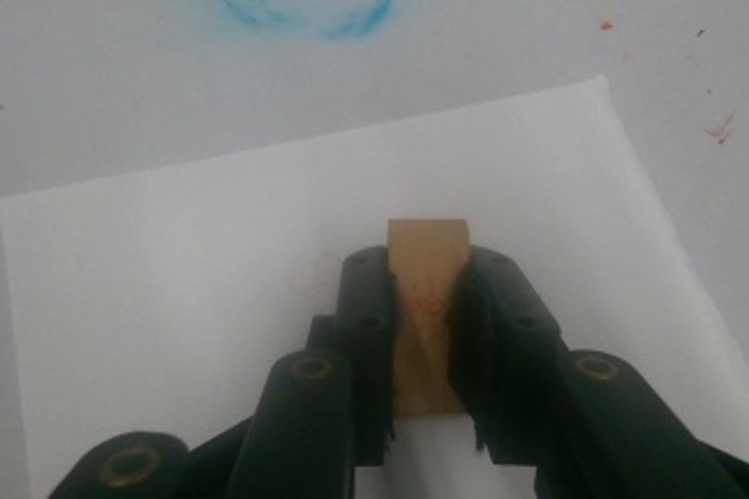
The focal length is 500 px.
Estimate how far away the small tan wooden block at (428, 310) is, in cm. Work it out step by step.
True span ≈ 3.6 cm
Opposite edges: (428, 220), (428, 414)
Span in the image = 414 − 220 = 194 px
Distance = focal length × true span ÷ span in the image = 500 × 3.6 ÷ 194 = 9.3 cm
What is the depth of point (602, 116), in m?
0.133
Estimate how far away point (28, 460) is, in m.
0.097
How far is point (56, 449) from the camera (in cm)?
9.8
